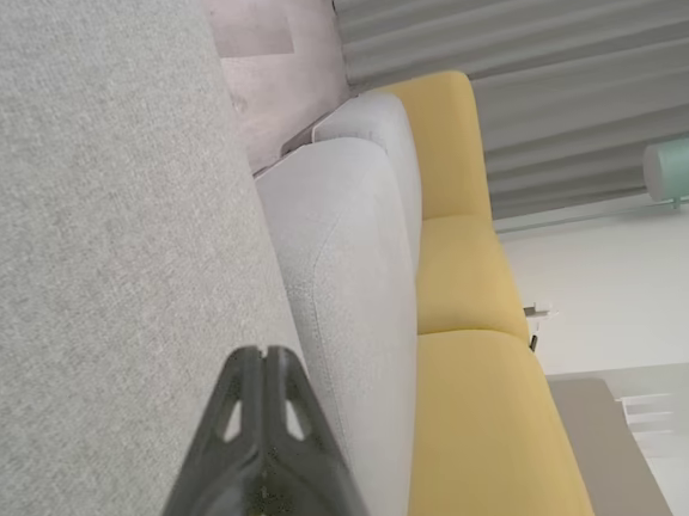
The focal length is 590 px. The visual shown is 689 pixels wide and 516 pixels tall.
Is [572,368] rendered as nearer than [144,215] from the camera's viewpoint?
No

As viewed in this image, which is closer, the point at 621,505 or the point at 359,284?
the point at 359,284

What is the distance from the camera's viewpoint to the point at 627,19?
338.8 cm

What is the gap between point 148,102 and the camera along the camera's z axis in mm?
235

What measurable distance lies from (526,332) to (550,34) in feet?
7.185

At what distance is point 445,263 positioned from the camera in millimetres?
2255

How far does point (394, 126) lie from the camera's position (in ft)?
7.034

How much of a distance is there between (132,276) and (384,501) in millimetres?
689

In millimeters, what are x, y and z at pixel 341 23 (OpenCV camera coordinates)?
(-32, -1331, 3497)

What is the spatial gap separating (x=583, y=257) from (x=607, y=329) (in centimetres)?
79.2

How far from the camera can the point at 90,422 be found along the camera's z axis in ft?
0.516

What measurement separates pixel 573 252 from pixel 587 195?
33.13 inches

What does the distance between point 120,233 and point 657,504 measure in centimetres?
158.3

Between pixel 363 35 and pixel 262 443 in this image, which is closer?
pixel 262 443

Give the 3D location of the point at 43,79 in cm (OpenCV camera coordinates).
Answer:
(-9.0, -5.4, 17.0)

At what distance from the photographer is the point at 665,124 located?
354.7 centimetres

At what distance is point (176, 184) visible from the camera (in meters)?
0.244

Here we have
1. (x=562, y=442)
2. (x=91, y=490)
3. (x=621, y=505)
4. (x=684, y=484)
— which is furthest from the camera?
(x=684, y=484)

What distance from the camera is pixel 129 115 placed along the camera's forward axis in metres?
0.216

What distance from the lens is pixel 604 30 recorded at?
3414 mm

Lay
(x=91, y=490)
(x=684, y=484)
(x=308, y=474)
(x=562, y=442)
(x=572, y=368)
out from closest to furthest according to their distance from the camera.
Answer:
(x=308, y=474) → (x=91, y=490) → (x=562, y=442) → (x=684, y=484) → (x=572, y=368)

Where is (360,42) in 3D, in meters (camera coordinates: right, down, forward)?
(0.076, -1.228, 3.523)

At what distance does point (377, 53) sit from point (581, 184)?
141.9 centimetres
